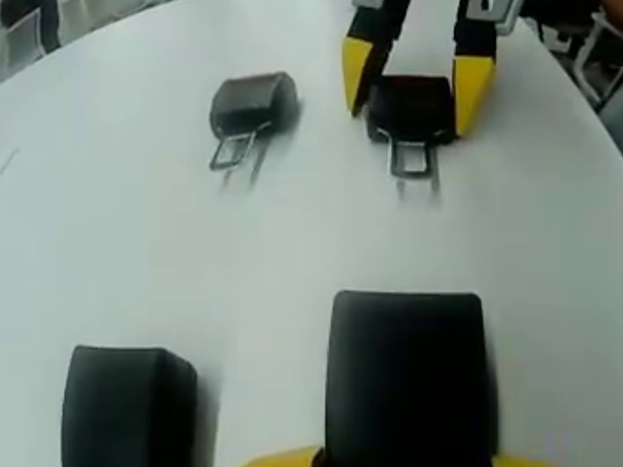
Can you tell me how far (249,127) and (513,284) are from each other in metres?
0.174

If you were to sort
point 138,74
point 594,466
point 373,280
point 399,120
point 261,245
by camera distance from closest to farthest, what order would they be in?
point 594,466
point 373,280
point 261,245
point 399,120
point 138,74

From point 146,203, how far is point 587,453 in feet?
0.849

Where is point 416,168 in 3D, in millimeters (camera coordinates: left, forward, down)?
(-56, 204, -36)

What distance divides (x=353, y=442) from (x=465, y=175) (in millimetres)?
151

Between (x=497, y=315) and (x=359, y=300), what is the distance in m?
0.063

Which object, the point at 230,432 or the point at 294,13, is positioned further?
the point at 294,13

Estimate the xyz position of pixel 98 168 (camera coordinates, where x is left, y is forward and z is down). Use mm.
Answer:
(170, 271, -53)

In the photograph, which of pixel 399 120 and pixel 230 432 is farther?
pixel 399 120

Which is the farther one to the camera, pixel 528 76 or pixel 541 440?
pixel 528 76

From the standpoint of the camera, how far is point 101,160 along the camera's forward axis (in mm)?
276

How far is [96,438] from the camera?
4.29 inches

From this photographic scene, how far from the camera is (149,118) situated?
301mm

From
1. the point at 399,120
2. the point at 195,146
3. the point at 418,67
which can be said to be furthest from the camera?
the point at 418,67

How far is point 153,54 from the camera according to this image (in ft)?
1.379

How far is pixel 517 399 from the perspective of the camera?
0.118 metres

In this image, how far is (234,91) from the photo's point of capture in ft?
0.787

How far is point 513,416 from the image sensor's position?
0.376 feet

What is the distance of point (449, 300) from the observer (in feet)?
0.380

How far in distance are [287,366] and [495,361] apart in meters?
0.081

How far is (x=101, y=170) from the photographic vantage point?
0.879 ft

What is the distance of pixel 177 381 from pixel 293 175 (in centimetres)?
12.8

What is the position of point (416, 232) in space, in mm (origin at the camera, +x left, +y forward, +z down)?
(-48, 176, -1)
